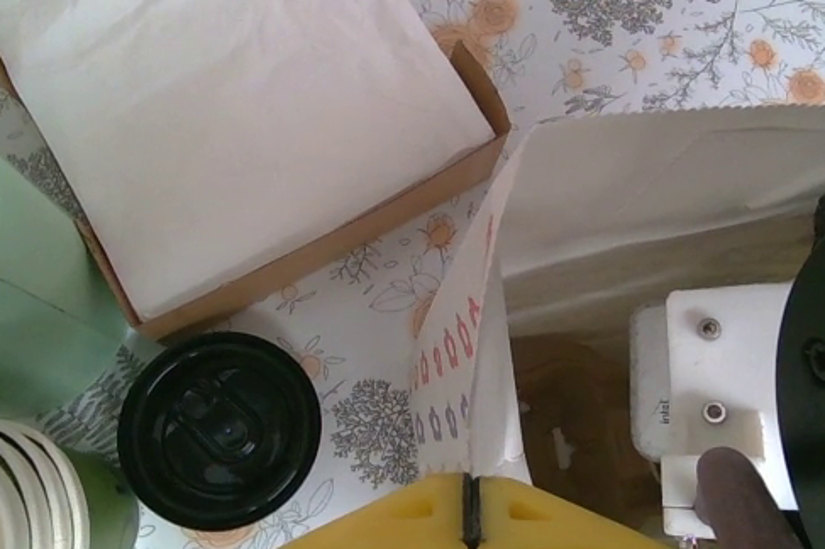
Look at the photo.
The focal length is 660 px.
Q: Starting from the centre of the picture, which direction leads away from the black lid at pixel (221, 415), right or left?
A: right
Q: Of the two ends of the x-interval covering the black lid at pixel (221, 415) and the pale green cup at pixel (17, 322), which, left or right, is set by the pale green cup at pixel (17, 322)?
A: left
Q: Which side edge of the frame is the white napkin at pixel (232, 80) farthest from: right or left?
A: right
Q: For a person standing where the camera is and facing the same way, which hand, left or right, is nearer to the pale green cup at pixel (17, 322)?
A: left
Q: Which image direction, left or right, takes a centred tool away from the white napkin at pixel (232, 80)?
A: right
